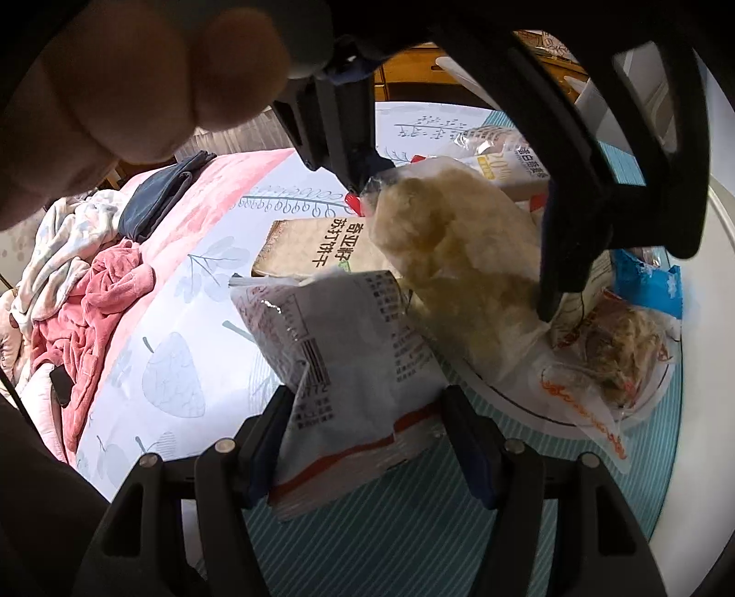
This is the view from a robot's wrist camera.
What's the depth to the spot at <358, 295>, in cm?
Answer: Its depth is about 9.5 centimeters.
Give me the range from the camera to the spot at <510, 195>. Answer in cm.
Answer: The depth is 13.5 centimeters.
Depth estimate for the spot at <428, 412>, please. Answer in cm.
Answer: I'd say 10.2 centimeters.
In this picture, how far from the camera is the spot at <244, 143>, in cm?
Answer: The camera is 130.1 centimeters from the spot at <244, 143>.
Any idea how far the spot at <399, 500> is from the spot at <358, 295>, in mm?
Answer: About 96 millimeters.
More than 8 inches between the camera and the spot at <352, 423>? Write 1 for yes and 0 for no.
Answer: 0
